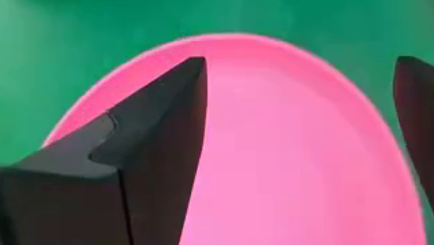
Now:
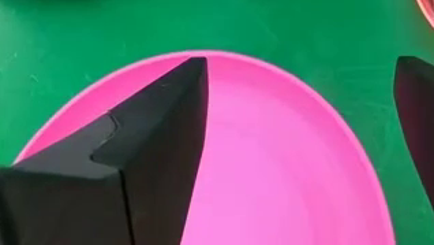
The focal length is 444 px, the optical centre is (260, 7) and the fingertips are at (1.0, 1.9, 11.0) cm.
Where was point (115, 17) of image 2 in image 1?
[130, 3]
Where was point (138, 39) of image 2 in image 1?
[155, 23]
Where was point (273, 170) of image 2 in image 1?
[297, 152]
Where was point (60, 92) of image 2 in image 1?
[82, 79]
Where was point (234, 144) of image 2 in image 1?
[256, 127]
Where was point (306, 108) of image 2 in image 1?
[330, 90]
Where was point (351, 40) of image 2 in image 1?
[370, 20]
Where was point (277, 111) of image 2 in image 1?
[299, 93]
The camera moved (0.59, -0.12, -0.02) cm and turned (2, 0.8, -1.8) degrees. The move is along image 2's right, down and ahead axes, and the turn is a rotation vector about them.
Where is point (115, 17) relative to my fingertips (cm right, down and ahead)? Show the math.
Match in image 1: (130, 3)
Lens distortion: small
Corrected for the turn = (130, 3) rotated by (-2, -0.8, 1.8) degrees = (123, 14)
Parallax in x = 123 - 115 = 8 px, too small to triangulate
Depth ≈ 30.0 cm
Right of the camera = (x - centre x) × depth / focal length = (115 - 260) × 30.0 / 444 = -9.8 cm
Down from the camera = (y - centre y) × depth / focal length = (17 - 7) × 30.0 / 444 = 0.7 cm
From the fingertips = (right, down, depth) - fingertips = (-9.8, 0.7, 30.0) - (1.0, 1.9, 11.0) = (-10.8, -1.2, 19.0) cm
If I closed now, would that point be between the fingertips? no
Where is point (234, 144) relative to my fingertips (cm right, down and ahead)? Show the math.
Match in image 1: (256, 127)
Lens distortion: small
Corrected for the turn = (256, 127) rotated by (-2, -0.8, 1.8) degrees = (246, 144)
Parallax in x = 246 - 234 = 12 px
Pixels from centre = 246 - 260 = -14 px
Depth = (focal length × move right - pixels from centre × move ahead) / parallax = (444 × 0.59 - (-14) × (-0.02)) / 12 = (261.96 - 0.28) / 12 = 261.68 / 12 = 21.8 cm
Right of the camera = (x - centre x) × depth / focal length = (234 - 260) × 21.8 / 444 = -1.3 cm
Down from the camera = (y - centre y) × depth / focal length = (144 - 7) × 21.8 / 444 = 6.7 cm
From the fingertips = (right, down, depth) - fingertips = (-1.3, 6.7, 21.8) - (1.0, 1.9, 11.0) = (-2.3, 4.8, 10.8) cm
If I closed now, would that point be between the fingertips? no
